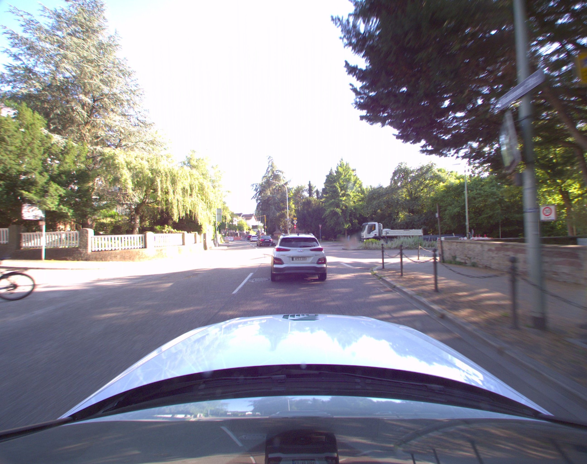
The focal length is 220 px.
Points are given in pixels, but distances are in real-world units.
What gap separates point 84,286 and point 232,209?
32332mm

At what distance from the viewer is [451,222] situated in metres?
27.3

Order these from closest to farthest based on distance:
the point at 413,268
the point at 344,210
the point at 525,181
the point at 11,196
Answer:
the point at 525,181 → the point at 413,268 → the point at 11,196 → the point at 344,210

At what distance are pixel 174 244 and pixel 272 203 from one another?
5291 centimetres

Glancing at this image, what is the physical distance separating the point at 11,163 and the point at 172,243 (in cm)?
805

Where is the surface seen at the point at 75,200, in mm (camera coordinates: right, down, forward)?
(-11886, -1592, 11726)

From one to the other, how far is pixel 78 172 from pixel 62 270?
7.14 metres

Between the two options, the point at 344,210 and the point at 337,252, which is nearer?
the point at 337,252

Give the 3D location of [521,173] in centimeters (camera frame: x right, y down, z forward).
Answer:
(337, -85, 331)

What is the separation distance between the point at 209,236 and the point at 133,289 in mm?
23003

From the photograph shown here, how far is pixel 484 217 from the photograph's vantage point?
25.5m

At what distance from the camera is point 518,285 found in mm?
5451

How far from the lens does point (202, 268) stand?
9986 mm

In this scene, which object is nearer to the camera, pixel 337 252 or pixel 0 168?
pixel 0 168

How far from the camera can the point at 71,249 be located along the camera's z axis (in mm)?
11466

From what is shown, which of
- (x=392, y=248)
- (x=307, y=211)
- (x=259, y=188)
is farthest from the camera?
(x=259, y=188)

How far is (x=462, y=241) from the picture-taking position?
30.1ft

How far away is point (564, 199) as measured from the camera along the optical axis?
13.1 m

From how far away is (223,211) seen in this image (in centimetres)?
3842

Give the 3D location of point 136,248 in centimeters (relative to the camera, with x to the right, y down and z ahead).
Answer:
(-968, 106, 1321)

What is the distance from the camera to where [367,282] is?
6773mm

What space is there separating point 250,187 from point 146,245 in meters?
53.2

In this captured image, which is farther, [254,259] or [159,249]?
[159,249]
